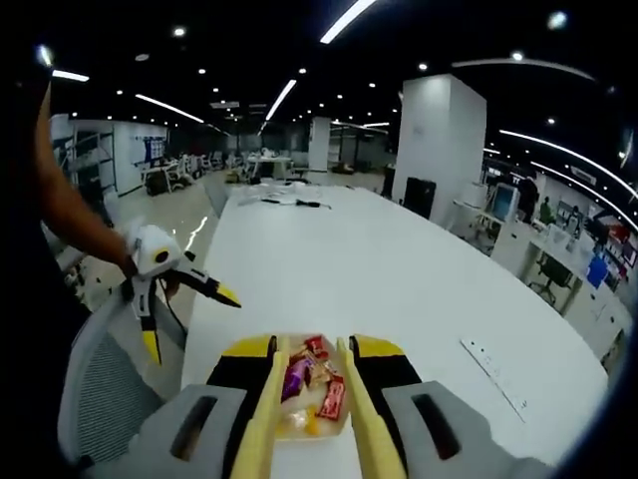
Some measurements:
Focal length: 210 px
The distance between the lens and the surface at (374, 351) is 3.3 inches.
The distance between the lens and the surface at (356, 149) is 222.6 inches.
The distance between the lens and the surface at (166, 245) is 9.4 inches.
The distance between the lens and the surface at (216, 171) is 235.0 inches.
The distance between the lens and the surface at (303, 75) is 125.4 inches.
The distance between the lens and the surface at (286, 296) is 19.8 inches.
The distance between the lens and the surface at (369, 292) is 21.1 inches.
